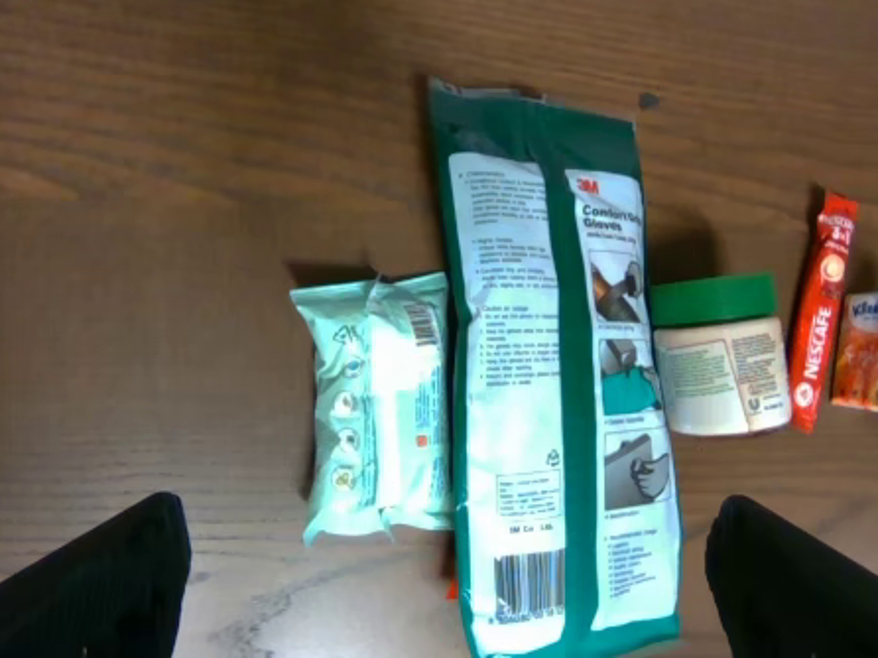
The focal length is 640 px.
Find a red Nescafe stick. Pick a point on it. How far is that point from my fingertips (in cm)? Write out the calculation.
Where the fingertips would meet: pixel (438, 530), depth ~ 9.5 cm
Red Nescafe stick: pixel (835, 223), depth ~ 41.0 cm
Forward = object depth - fingertip depth = 41.0 - 9.5 = 31.5 cm
Right of the fingertips ~ 25.3 cm
Down from the fingertips ~ -8.6 cm
Straight-line distance = sqrt(forward**2 + right**2 + down**2) = sqrt(31.5**2 + 25.3**2 + (-8.6)**2) = 41.3 cm
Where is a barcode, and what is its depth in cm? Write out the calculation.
Position in the image: (528, 572)
Opposite edges: (528, 554), (532, 617)
Span in pixels = sqrt((532 - 528)**2 + (617 - 554)**2) = 63 px
True span ~ 2.9 cm
Depth = focal length * true span / span in pixels = 640 * 2.9 / 63 = 29.5 cm
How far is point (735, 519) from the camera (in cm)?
8.9
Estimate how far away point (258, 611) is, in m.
0.31
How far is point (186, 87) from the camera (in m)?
0.32
